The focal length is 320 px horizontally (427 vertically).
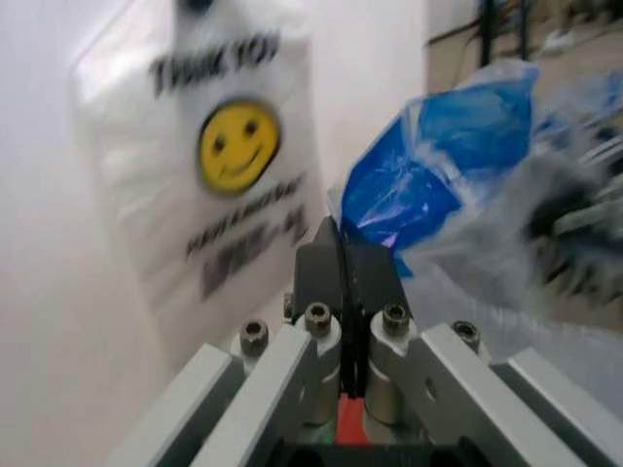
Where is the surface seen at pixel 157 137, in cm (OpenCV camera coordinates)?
(-16.3, -8.0, 33.2)

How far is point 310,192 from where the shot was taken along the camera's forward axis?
51.0cm

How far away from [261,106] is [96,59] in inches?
7.30

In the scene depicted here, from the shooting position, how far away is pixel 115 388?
37.7 cm

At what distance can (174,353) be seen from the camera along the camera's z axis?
1.315ft

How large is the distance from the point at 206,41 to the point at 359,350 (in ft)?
1.192

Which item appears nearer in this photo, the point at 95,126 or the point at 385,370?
the point at 385,370

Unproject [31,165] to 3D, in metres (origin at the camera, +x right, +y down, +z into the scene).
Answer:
(-0.259, -0.051, 0.290)

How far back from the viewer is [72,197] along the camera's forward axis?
315 mm

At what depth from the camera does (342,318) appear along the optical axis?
0.322 ft

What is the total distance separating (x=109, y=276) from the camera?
0.351m

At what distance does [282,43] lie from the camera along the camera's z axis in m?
0.418

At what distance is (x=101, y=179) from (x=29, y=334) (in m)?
0.135

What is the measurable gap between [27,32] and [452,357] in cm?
37.7

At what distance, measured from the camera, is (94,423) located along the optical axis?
0.369m

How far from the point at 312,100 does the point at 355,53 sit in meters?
0.116

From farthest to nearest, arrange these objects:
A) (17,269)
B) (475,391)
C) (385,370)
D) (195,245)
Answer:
1. (195,245)
2. (17,269)
3. (385,370)
4. (475,391)

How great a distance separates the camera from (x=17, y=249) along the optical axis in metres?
0.294

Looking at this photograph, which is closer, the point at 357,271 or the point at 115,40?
the point at 357,271

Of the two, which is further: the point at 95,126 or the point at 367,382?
the point at 95,126

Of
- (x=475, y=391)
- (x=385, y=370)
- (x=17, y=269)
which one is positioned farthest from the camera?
(x=17, y=269)

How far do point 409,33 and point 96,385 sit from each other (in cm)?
68.0

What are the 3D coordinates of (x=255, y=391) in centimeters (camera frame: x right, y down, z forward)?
(-1.2, 2.4, 6.7)
